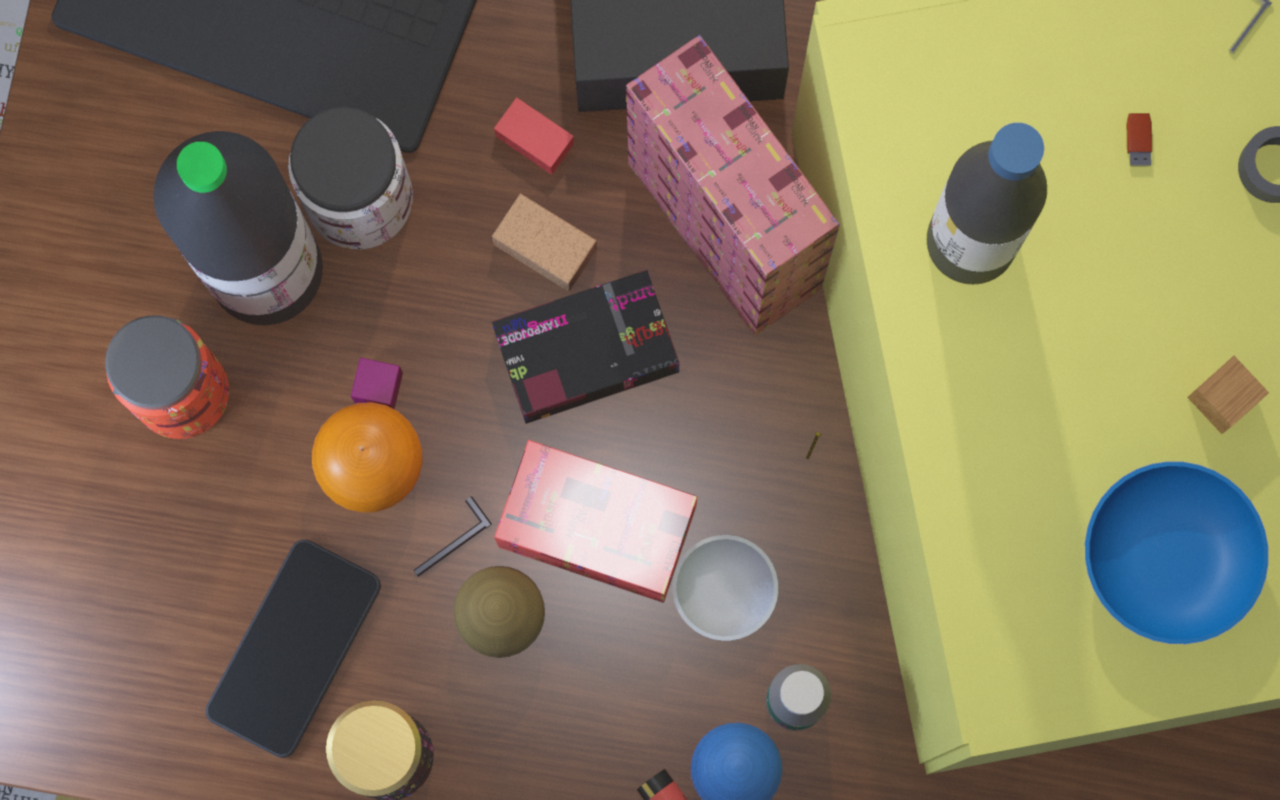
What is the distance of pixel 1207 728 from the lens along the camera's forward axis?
204.9 centimetres

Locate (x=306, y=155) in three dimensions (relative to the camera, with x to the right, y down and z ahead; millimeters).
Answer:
(-240, -176, 2000)

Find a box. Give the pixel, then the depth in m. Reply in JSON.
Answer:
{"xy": [728, 185], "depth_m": 1.902}

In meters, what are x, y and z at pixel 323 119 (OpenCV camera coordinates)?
(-0.228, -0.202, 2.004)

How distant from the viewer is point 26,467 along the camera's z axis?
2.09m

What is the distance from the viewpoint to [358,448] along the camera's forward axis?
2.01 m

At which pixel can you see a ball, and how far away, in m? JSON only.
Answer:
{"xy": [499, 611], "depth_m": 1.999}

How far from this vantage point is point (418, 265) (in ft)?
6.93

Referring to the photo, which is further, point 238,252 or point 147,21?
point 147,21

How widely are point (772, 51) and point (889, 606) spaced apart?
1.376 ft

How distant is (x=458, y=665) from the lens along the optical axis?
6.755 ft

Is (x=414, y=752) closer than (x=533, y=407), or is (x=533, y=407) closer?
(x=414, y=752)

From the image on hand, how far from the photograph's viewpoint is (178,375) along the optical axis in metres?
1.97

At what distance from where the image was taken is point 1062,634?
177.3 cm

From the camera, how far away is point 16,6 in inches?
117.70

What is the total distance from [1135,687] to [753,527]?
395 mm

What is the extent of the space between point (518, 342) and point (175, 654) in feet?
1.13

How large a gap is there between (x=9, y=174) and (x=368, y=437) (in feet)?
1.20
